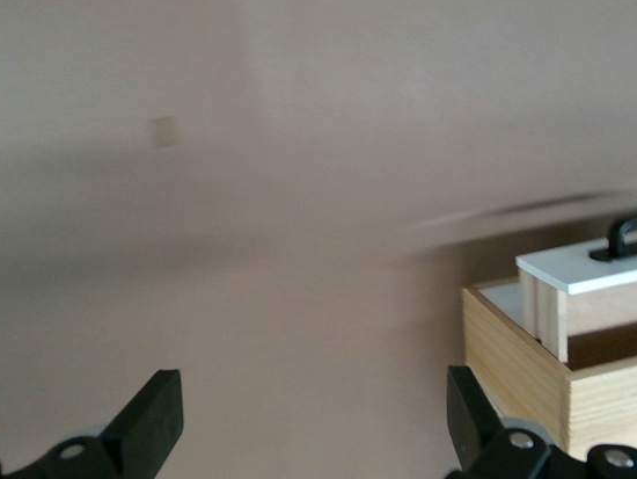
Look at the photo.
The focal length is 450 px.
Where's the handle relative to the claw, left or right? Right
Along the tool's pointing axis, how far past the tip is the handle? About 23.7 cm
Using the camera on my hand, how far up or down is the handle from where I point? Up by 0.2 cm
